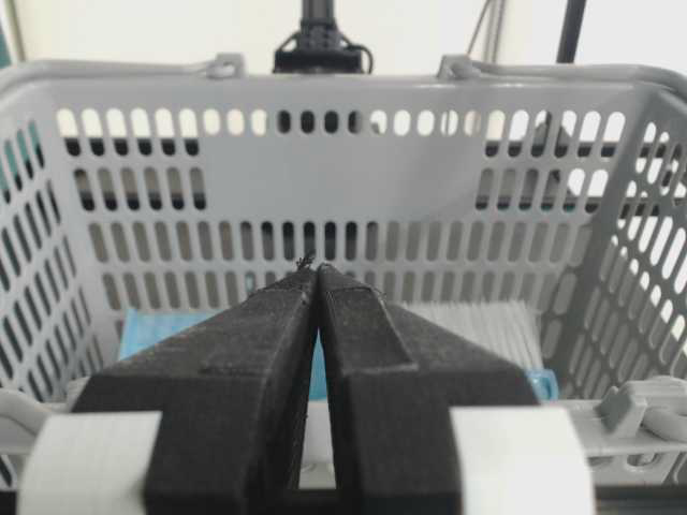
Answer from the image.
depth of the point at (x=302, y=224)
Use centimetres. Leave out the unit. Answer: 51.8
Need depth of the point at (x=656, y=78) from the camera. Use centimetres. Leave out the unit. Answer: 44.5
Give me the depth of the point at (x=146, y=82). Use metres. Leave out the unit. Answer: 0.440
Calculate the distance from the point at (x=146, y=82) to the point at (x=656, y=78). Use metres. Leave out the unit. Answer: 0.332
